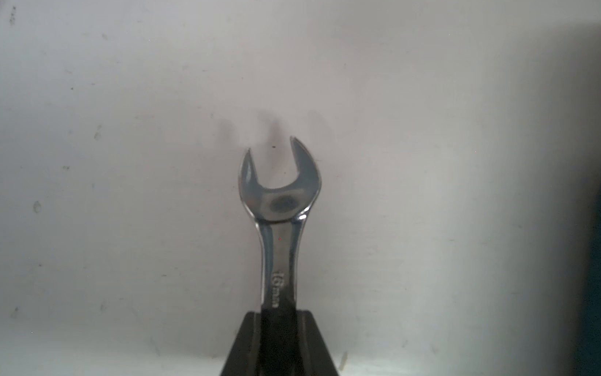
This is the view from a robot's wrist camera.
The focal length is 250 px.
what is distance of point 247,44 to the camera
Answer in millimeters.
Point 247,44 sits about 136mm away.
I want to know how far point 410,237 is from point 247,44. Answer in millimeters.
Looks like 130mm.
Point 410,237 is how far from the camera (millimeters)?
It's roughly 126mm from the lens.
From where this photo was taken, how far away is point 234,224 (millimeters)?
Its depth is about 122mm.
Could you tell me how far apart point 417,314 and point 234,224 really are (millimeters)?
~97mm
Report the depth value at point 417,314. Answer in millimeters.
Its depth is about 122mm.
